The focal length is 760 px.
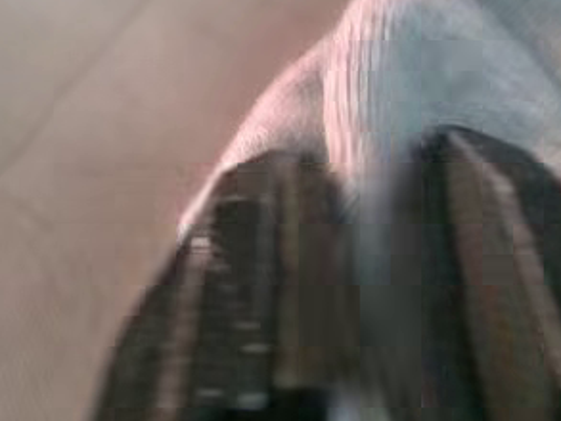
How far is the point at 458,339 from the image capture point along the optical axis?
0.279 feet

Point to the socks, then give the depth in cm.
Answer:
(548, 75), 11.3 cm

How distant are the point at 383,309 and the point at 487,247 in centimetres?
1.7

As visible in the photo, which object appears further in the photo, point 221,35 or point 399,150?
point 221,35

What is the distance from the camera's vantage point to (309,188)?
85mm

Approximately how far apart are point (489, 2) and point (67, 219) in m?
0.072

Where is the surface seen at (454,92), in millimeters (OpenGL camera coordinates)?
(24, 16, -102)

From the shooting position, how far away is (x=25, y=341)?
0.331 feet

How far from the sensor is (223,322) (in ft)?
0.220

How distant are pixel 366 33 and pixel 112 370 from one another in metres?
0.056

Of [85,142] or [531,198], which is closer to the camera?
[531,198]

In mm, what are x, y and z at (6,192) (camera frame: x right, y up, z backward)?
(-39, 3, -108)

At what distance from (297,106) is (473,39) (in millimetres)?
28

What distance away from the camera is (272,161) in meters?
0.092

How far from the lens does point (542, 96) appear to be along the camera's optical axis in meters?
0.108

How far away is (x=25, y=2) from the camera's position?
11.8 centimetres

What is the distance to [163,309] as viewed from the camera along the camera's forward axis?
7.0 centimetres

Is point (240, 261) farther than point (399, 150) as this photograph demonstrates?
No
